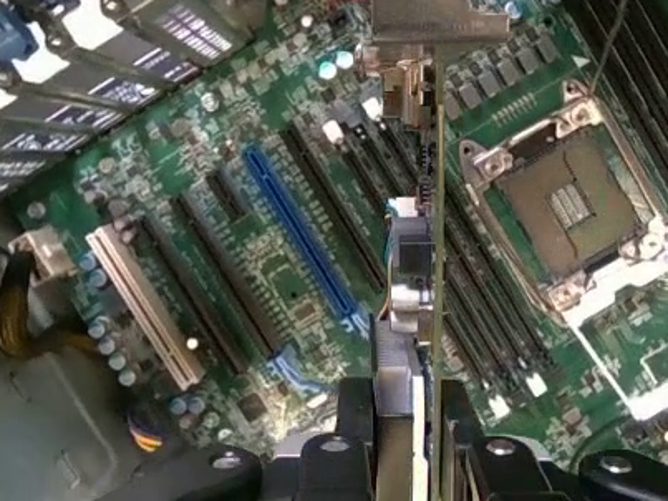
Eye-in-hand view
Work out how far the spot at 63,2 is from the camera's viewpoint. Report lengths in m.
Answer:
0.19 m
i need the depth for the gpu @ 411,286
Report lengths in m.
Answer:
0.15 m
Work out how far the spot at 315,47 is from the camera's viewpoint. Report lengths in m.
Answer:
0.30 m
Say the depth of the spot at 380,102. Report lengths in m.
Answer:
0.30 m
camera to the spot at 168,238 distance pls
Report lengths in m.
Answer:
0.32 m
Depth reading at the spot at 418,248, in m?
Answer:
0.15 m
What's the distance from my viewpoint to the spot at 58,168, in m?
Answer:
0.32 m
